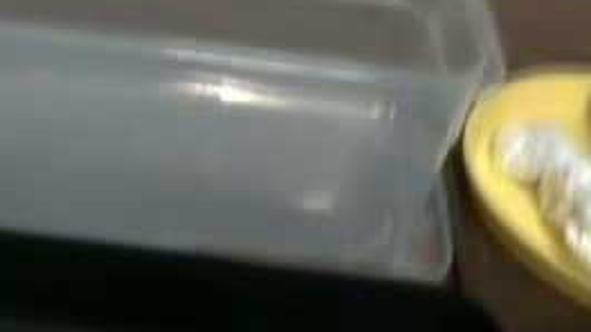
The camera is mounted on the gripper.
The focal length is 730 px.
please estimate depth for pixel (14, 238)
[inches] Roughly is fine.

10

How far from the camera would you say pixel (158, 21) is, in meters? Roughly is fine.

0.39

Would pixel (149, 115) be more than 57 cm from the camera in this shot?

No

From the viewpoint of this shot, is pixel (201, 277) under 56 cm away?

Yes

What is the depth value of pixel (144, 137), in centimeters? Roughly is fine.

28

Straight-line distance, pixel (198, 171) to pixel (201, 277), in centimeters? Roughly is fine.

5

